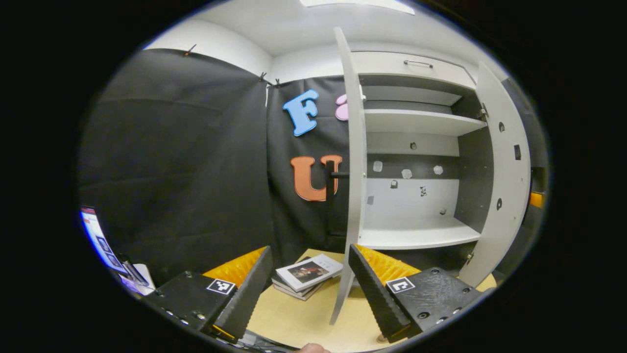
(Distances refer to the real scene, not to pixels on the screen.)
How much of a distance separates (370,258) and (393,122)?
51.1cm

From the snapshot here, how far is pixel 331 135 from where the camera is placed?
94.4 centimetres

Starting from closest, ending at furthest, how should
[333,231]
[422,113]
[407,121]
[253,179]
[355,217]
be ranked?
[355,217] → [422,113] → [407,121] → [253,179] → [333,231]

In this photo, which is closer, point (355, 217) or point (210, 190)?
point (355, 217)

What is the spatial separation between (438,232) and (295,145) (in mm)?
959

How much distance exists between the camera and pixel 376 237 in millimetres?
445

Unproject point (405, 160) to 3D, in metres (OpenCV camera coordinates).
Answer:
(0.399, -0.094, 0.586)

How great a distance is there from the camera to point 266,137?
1.006 m

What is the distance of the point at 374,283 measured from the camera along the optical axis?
73 millimetres

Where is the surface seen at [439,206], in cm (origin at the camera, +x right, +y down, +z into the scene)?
(58.5, 14.4, 54.4)

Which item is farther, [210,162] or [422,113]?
[210,162]

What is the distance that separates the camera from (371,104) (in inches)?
23.39

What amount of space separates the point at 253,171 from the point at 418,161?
864 millimetres

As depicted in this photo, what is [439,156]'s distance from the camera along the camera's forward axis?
1.731ft

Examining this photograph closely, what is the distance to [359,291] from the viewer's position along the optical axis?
1.520ft

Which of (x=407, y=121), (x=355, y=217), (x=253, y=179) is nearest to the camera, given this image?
(x=355, y=217)

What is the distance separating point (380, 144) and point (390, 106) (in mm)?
215

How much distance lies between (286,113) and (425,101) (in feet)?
2.860

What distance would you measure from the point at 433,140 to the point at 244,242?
3.779 ft

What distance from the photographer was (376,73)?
358 mm

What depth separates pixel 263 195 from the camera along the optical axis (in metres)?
0.942

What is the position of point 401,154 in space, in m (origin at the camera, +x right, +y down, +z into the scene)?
(0.380, -0.120, 0.587)

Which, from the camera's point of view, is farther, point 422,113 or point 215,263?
point 215,263
